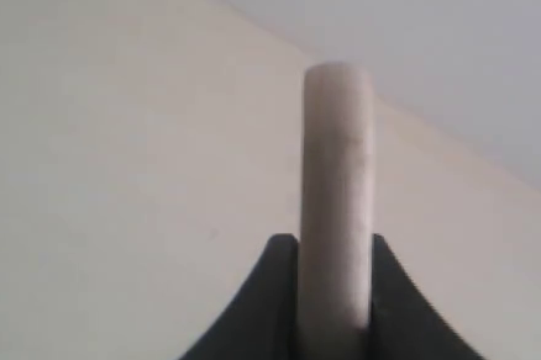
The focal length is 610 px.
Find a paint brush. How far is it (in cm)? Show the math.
Position in the image: (336, 159)
Edges: (298, 245), (371, 247)
Span in the image = √((371 − 298)² + (247 − 245)²) = 73 px
Actual span ≈ 1.1 cm
Depth = focal length × actual span / span in the image = 610 × 1.1 / 73 = 9.2 cm
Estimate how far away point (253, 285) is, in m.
0.095
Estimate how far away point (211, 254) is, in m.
0.419
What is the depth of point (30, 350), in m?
0.321
